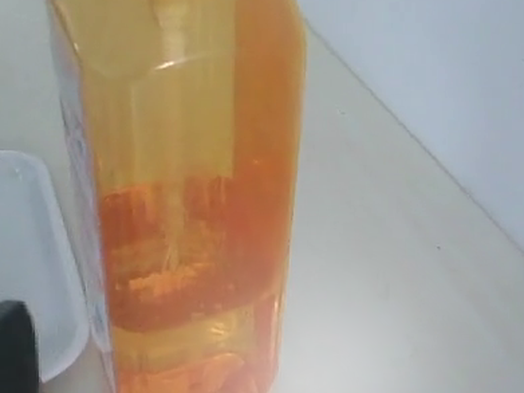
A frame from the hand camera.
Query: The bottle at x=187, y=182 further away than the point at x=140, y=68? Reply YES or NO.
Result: YES.
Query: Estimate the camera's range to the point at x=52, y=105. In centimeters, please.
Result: The camera is 52.5 cm from the point at x=52, y=105.
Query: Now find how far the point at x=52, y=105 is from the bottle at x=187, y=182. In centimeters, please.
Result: Looks like 34.1 cm.
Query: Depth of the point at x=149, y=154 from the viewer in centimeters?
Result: Maybe 20.6 cm.
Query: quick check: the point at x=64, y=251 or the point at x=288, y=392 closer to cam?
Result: The nearer one is the point at x=288, y=392.
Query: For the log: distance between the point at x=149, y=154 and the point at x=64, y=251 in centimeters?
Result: I get 20.1 cm.
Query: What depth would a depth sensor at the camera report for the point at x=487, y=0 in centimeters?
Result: Roughly 40.8 cm from the viewpoint.
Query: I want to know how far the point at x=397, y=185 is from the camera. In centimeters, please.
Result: Roughly 46.5 cm from the viewpoint.
